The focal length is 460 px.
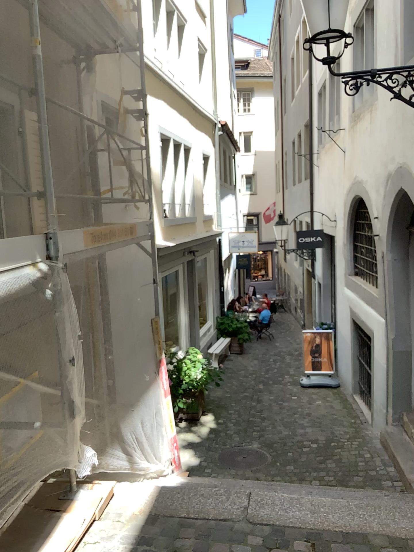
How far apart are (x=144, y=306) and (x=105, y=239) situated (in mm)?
869

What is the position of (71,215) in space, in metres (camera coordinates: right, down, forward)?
(-0.87, -0.38, 2.94)

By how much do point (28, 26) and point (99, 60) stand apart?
1.11 meters

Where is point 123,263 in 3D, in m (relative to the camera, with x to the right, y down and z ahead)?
(-0.72, -0.10, 3.91)

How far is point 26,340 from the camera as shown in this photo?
91.2 inches

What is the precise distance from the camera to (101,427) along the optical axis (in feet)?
11.5

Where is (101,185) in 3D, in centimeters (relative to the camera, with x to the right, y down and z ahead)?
(-81, -67, 348)

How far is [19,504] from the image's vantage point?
6.87 feet

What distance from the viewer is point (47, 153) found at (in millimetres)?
2607

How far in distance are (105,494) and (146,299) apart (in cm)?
177

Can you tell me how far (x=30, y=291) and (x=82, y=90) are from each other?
1.54 meters

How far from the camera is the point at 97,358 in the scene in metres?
3.41

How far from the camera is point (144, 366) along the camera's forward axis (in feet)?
13.5

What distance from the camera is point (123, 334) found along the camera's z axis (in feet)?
12.6

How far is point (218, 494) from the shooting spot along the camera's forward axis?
2.95m

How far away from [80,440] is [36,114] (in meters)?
1.94

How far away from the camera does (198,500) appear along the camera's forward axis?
2879 millimetres

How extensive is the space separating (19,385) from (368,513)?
2.08 m
